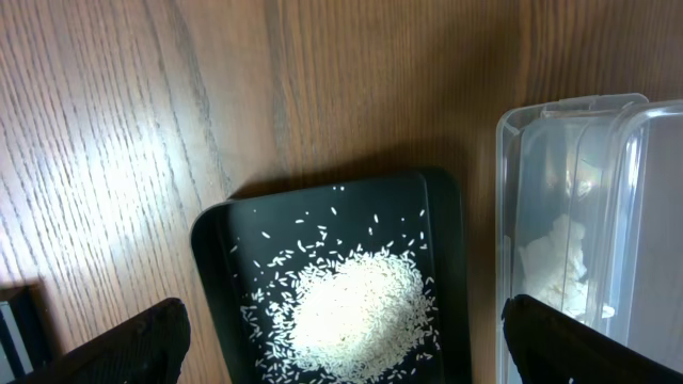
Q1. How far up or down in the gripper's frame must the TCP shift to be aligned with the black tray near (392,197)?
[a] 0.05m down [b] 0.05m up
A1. a

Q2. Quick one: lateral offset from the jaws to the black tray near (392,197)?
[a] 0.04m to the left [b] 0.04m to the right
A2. b

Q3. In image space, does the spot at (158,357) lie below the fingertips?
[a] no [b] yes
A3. b

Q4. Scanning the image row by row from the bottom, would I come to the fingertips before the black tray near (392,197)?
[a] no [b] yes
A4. b

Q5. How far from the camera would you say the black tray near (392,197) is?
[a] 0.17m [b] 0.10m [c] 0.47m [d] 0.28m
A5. d

